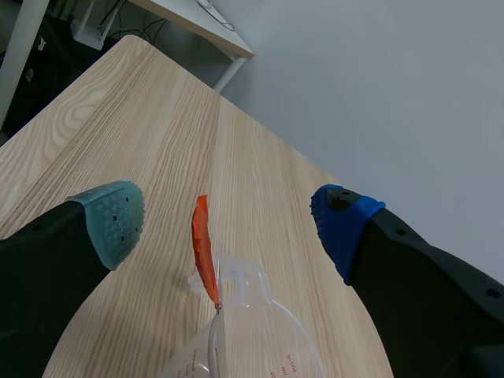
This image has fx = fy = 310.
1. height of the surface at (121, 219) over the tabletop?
It's 143 millimetres up.
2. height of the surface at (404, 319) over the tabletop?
Its height is 199 millimetres.
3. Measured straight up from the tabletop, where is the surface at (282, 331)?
Its height is 79 millimetres.
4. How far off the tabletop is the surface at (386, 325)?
It's 191 millimetres up.
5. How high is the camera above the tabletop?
It's 233 millimetres up.
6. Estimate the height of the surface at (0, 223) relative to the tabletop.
It's 0 millimetres up.
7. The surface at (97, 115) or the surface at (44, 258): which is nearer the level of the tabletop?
The surface at (97, 115) is lower.
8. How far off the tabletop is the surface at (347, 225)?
Its height is 196 millimetres.
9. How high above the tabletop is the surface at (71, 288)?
It's 135 millimetres up.
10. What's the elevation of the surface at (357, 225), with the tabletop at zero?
It's 200 millimetres up.
